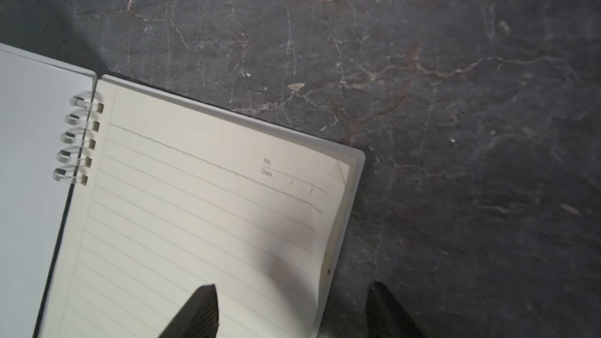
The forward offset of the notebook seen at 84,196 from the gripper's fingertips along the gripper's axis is 71 mm.
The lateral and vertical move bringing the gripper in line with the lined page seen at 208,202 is 40 mm left and 7 mm up.
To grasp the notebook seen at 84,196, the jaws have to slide left.
